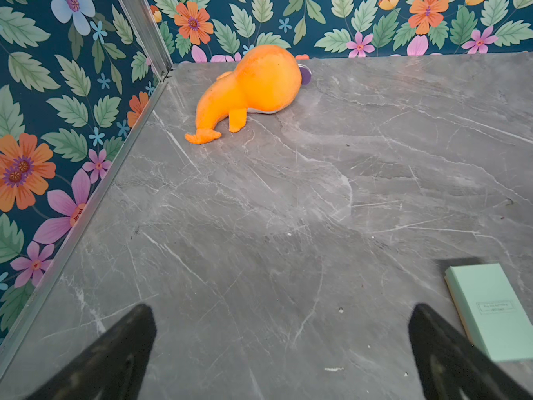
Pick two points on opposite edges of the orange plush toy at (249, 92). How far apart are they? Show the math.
Physical size ~ 21.8 cm
Edge pixels: (191, 142), (293, 57)
Apparent size = sqrt((293 - 191)**2 + (142 - 57)**2) = 133 px
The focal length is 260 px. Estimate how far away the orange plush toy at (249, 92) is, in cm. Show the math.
Distance from the camera = focal length * physical size / apparent size = 260 * 21.8 / 133 = 42.6 cm
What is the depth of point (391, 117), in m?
0.456
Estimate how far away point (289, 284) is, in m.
0.312
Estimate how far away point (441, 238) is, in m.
0.327
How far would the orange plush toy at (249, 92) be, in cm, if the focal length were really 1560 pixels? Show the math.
Distance from the camera = focal length * physical size / apparent size = 1560 * 21.8 / 133 = 255.7 cm
